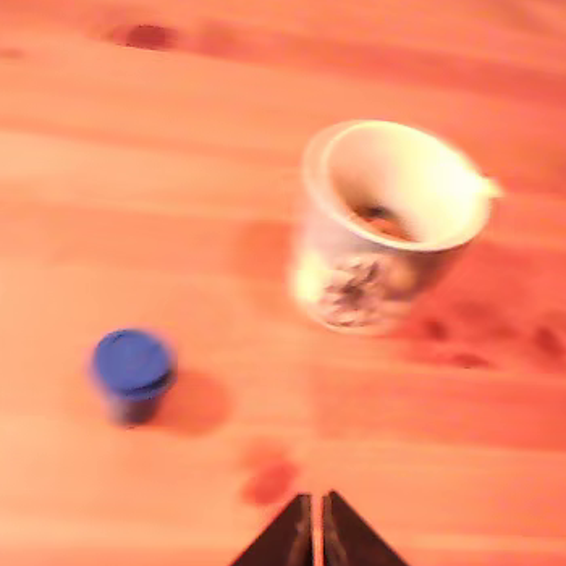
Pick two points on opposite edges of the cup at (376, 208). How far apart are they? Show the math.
Actual size ≈ 11.0 cm
Edges: (296, 302), (436, 138)
Size in pixels = √((436 − 296)² + (302 − 138)²) = 216 px
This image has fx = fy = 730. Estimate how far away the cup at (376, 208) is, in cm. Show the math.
Distance from the camera = focal length × actual size ÷ size in pixels = 730 × 11.0 ÷ 216 = 37.2 cm
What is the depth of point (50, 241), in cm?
38.6
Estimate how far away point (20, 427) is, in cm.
32.7
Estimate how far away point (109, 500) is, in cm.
31.7
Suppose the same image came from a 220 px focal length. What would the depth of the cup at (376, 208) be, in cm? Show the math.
Distance from the camera = focal length × actual size ÷ size in pixels = 220 × 11.0 ÷ 216 = 11.2 cm
